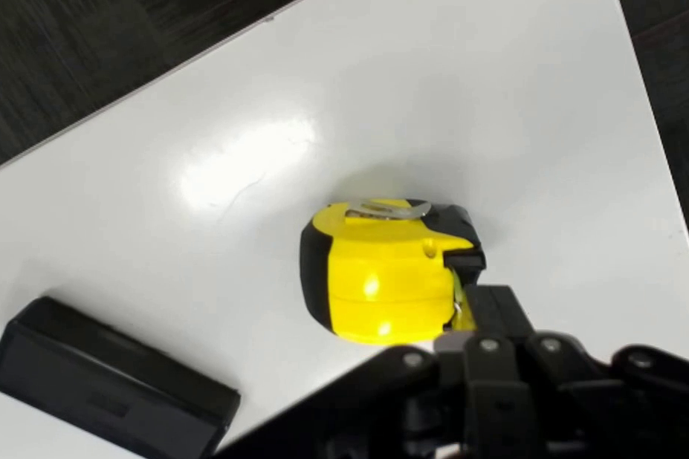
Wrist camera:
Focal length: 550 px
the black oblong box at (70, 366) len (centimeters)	11.9
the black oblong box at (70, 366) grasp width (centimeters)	5.3
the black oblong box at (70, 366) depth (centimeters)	27.8
